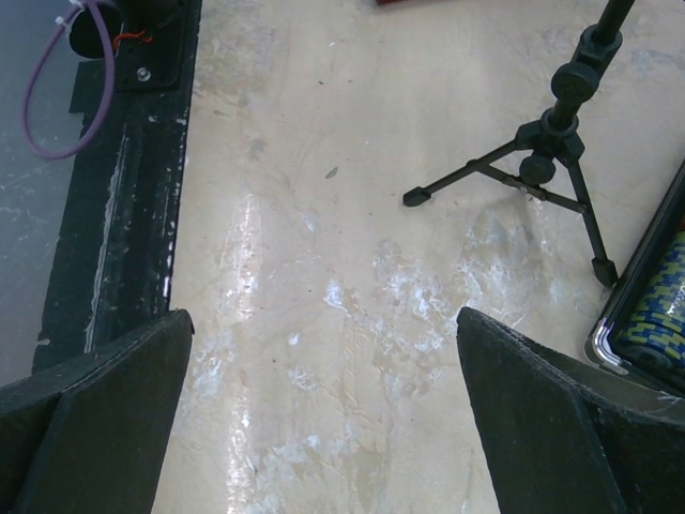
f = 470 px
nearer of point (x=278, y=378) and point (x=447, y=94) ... point (x=278, y=378)
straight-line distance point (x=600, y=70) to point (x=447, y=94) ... 20.1cm
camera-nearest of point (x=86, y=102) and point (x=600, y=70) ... point (x=600, y=70)
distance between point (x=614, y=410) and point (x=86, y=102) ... 53.0cm
